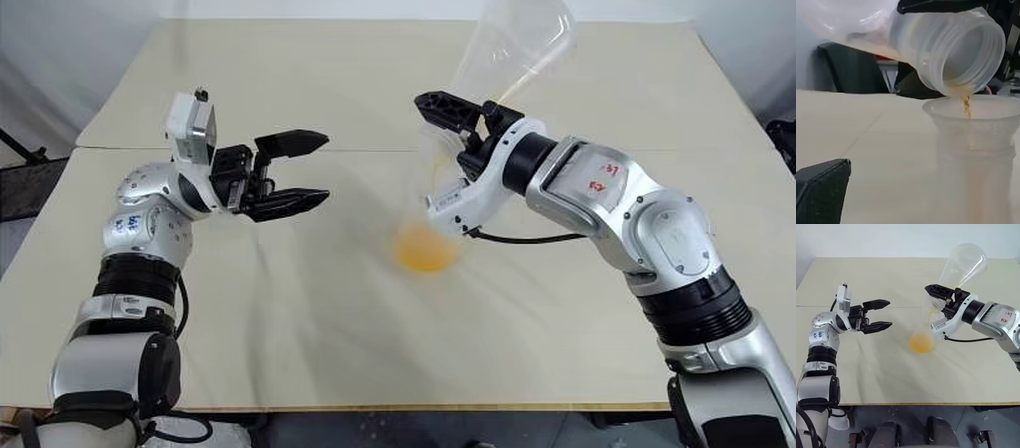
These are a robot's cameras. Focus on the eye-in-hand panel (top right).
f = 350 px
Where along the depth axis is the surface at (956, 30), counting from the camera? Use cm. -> 18.4 centimetres, roughly.
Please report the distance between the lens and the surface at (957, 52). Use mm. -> Somewhere near 194 millimetres.
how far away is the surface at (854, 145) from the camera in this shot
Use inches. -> Estimated at 21.0 inches.
